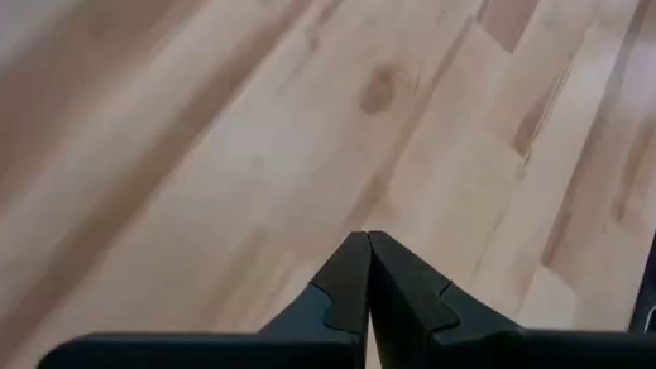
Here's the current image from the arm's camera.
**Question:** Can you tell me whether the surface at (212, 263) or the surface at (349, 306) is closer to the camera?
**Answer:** That would be the surface at (349, 306).

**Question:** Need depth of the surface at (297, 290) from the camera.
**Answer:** Somewhere near 0.214 metres.

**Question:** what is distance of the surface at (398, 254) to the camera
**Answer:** It's 0.090 metres away.

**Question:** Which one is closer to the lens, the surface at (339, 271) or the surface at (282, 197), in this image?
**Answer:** The surface at (339, 271) is closest.

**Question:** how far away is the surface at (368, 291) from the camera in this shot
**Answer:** 0.076 metres or so.

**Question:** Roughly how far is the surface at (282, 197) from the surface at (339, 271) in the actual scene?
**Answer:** The distance is about 0.142 metres.

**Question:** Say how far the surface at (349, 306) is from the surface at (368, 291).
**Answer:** I get 0.011 metres.

